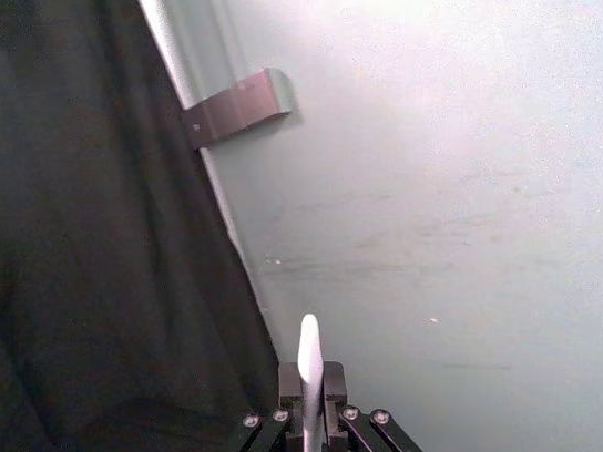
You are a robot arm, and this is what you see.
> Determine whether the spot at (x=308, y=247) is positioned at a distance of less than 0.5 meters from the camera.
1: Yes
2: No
2
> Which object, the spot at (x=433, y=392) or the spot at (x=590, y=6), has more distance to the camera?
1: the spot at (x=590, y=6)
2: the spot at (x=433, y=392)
2
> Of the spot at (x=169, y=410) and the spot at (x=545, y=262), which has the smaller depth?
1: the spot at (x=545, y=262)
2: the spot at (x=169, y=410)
1
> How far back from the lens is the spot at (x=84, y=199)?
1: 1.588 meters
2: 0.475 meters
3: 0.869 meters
3
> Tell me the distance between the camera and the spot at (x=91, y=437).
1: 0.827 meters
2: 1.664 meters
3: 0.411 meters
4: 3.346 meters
1
